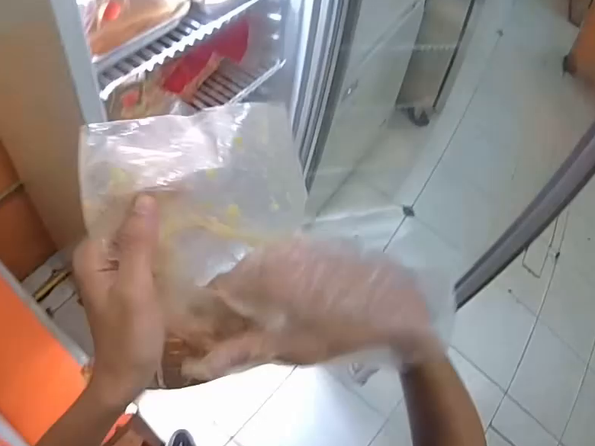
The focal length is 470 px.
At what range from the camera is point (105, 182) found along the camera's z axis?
264 mm

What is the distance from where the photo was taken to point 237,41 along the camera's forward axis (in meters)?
0.849

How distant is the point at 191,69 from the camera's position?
0.813 meters

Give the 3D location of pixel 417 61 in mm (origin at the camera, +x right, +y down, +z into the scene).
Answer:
(538, -637, 1835)

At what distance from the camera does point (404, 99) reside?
2.035 meters

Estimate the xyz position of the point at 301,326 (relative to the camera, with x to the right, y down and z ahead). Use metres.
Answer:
(0.004, 0.059, 0.268)

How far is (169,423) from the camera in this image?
5.311 ft

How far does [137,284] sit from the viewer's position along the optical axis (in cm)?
25.0

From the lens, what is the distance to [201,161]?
0.940ft

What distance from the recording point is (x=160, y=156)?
0.932 feet

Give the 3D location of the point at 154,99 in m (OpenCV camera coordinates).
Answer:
(-0.233, -0.209, 0.743)

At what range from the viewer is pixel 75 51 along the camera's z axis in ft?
1.362
